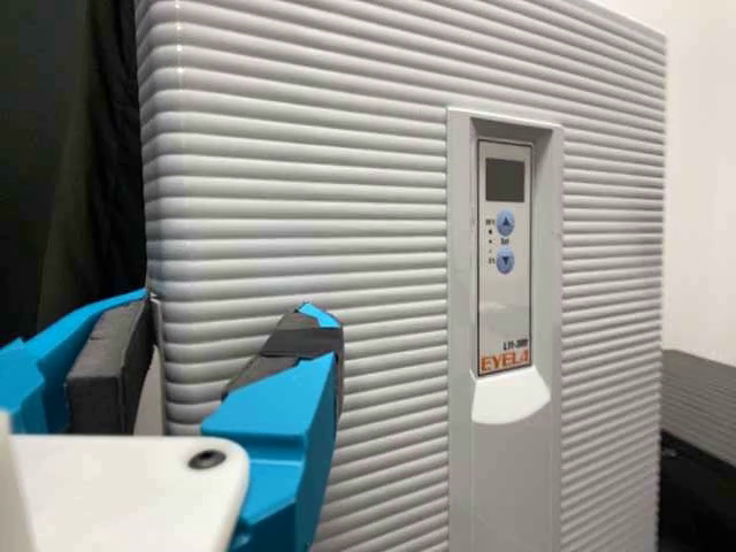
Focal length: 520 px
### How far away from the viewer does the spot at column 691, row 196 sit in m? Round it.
Somewhere near 0.55 meters.

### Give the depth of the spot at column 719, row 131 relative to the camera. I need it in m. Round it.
About 0.55 meters.

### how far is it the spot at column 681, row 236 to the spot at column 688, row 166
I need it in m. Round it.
0.07 meters

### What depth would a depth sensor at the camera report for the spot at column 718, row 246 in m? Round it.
That's 0.55 meters.

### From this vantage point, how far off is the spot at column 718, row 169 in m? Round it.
Its depth is about 0.55 meters.

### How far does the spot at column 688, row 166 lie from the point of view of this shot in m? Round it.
Around 0.55 meters.

